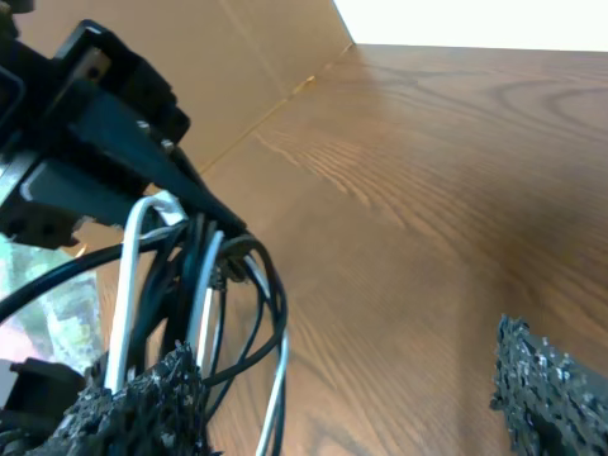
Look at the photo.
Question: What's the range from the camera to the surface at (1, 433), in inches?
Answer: The surface at (1, 433) sits about 14.0 in away.

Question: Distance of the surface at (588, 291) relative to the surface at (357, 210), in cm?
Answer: About 30.0 cm, straight-line.

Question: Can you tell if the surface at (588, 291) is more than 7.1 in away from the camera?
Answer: yes

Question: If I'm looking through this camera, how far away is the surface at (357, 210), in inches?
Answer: Estimated at 22.2 in.

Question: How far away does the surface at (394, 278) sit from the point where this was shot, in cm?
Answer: The depth is 45.0 cm.

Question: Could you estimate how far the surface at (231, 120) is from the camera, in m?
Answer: Looks like 0.949 m.

